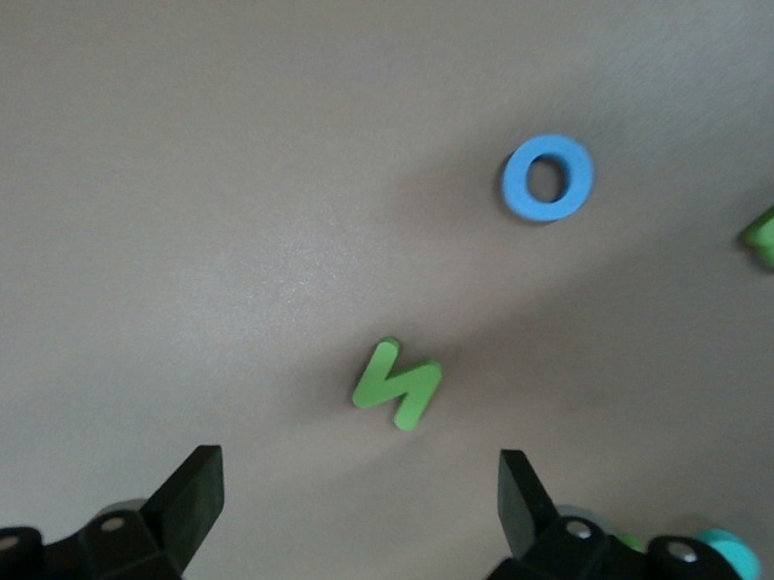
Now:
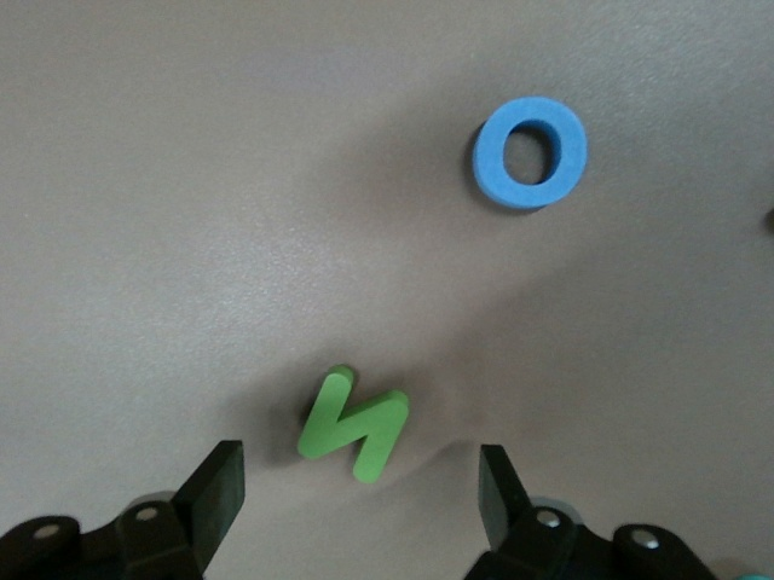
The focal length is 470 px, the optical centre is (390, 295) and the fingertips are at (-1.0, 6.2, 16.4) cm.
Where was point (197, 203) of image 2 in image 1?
[285, 205]
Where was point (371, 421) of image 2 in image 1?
[411, 382]
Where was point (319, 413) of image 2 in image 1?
[371, 373]
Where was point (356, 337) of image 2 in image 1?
[402, 315]
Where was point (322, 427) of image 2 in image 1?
[372, 383]
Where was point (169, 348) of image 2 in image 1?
[255, 317]
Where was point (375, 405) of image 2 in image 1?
[415, 369]
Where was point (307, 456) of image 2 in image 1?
[359, 406]
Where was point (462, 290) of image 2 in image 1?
[489, 283]
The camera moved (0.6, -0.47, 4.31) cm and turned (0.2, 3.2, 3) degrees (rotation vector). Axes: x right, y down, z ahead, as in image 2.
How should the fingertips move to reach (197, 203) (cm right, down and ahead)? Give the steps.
In image 1: (285, 205)
Lens distortion: small
Corrected for the turn = (285, 205) rotated by (-0.2, -3.2, -3) degrees = (253, 212)
Disparity in x = 253 - 197 = 56 px
Pixels from centre = 253 - 390 = -137 px
Depth = (focal length * move right - pixels from centre * move ahead) / disparity = (470 * 0.6 - (-137) * 4.31) / 56 = (282 - (-590.47)) / 56 = 872.47 / 56 = 15.6 cm
Right of the camera = (x - centre x) * depth / focal length = (197 - 390) * 15.6 / 470 = -6.4 cm
Down from the camera = (y - centre y) * depth / focal length = (203 - 295) * 15.6 / 470 = -3.1 cm
From the fingertips = (right, down, depth) - fingertips = (-6.4, -3.1, 15.6) - (-1.0, 6.2, 16.4) = (-5.4, -9.3, -0.8) cm
Between the fingers? no
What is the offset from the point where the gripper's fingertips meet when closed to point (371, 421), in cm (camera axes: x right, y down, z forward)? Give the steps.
In image 1: (411, 382)
Lens distortion: small
Corrected for the turn = (411, 382) rotated by (-0.2, -3.2, -3) degrees = (389, 383)
Disparity in y = 383 - 421 = -38 px
Pixels from centre = 383 - 295 = 88 px
Depth = (focal length * move down - pixels from centre * move ahead) / disparity = (470 * (-0.47) - 88 * 4.31) / (-38) = (-220.9 - 379.28) / (-38) = -600.18 / (-38) = 15.8 cm
Right of the camera = (x - centre x) * depth / focal length = (371 - 390) * 15.8 / 470 = -0.6 cm
Down from the camera = (y - centre y) * depth / focal length = (421 - 295) * 15.8 / 470 = 4.2 cm
From the fingertips = (right, down, depth) - fingertips = (-0.6, 4.2, 15.8) - (-1.0, 6.2, 16.4) = (0.4, -2.0, -0.6) cm
Between the fingers? no
